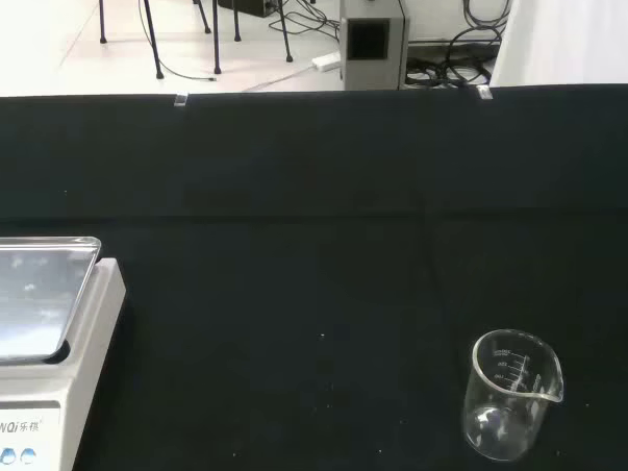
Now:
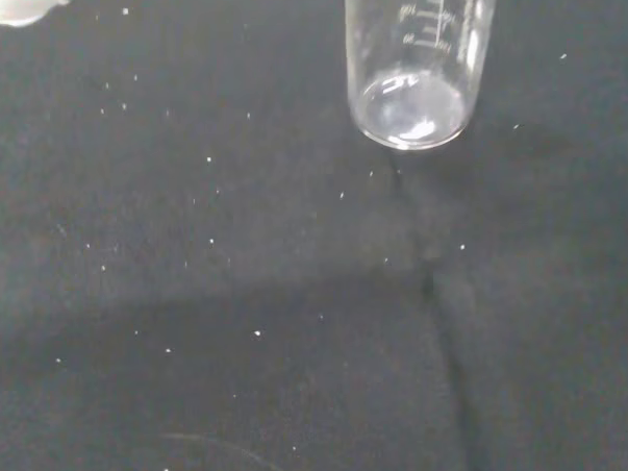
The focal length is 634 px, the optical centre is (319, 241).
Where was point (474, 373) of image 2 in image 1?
out of view
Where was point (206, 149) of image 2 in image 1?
[375, 441]
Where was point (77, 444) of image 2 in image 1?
out of view
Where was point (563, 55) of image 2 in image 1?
[586, 403]
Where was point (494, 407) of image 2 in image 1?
out of view
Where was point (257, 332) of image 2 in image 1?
out of view
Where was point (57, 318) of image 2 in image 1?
out of view
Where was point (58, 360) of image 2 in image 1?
out of view
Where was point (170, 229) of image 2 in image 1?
out of view
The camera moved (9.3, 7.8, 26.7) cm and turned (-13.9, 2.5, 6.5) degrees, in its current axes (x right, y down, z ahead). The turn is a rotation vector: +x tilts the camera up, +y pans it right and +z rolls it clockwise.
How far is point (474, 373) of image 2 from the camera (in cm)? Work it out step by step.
Match in image 1: out of view, so can't triangulate
Depth by eye ≈ 24.6 cm
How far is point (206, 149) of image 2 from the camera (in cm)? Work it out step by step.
Match in image 1: (375, 441)
Lens distortion: small
Without the rotation = (375, 441) rotated by (13.9, -2.5, -6.5) degrees = (358, 275)
Parallax in x = 358 - 206 = 152 px
Pixels from centre = 358 - 319 = 39 px
Depth = (focal length * move right - pixels from centre * move ahead) / parallax = (634 * 9.3 - 39 * 26.7) / 152 = (5896.2 - 1041.3) / 152 = 4854.9 / 152 = 31.9 cm
